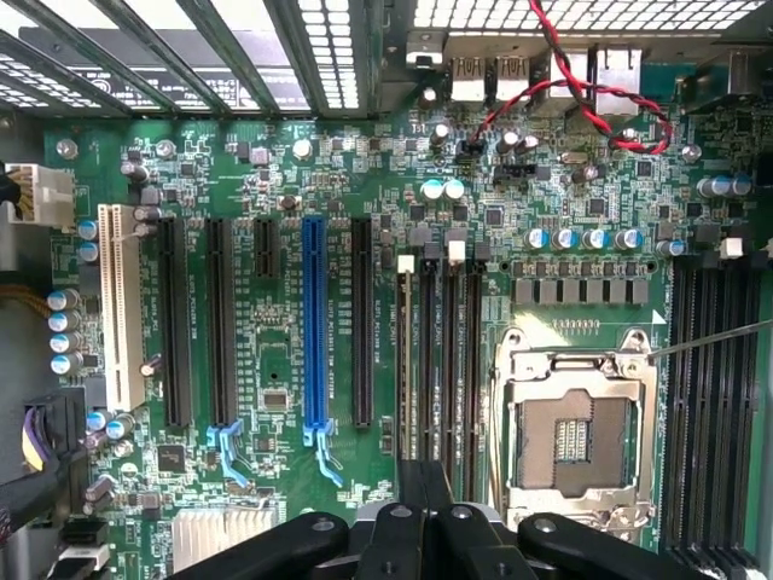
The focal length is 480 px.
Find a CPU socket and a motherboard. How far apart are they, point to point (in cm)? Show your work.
CPU socket: at (577, 425), depth ≈ 21.8 cm
Motherboard: at (302, 305), depth ≈ 21.2 cm
Difference in the image plane ≈ 13.7 cm
Depth difference = 21.8 - 21.2 = 0.6 cm
Total distance = √(difference in the image plane² + depth difference²) = √(13.7² + 0.6²) = 13.7 cm
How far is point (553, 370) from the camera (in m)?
0.213
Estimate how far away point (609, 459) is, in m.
0.218
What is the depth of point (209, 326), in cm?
20.3
